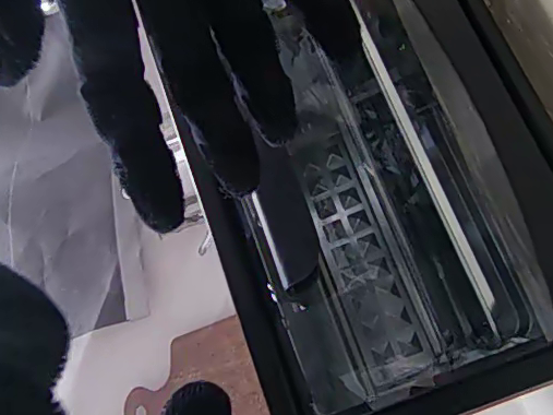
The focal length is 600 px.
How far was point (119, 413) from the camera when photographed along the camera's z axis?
0.66 metres

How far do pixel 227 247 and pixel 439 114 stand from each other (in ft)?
0.40

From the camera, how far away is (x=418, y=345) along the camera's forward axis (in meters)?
0.26

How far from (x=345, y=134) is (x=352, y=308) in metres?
0.09

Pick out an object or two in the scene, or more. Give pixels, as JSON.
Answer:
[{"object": "glass door", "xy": [406, 246]}]

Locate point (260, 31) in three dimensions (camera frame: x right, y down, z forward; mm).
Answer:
(-5, -60, 211)

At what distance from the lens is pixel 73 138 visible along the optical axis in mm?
865

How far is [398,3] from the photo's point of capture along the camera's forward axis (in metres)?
0.32

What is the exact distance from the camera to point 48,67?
3.127 ft

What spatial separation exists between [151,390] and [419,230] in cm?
47.5

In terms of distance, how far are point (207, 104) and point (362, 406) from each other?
0.14 meters

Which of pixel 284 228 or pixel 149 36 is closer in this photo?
pixel 149 36

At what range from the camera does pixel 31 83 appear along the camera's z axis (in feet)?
3.12

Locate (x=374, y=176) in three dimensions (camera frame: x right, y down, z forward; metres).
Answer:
(0.049, -0.015, 0.290)

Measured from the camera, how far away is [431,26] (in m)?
0.31

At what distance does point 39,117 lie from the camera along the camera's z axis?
2.984 ft

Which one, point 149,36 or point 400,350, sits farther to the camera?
point 400,350

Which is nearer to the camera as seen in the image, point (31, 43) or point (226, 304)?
point (31, 43)
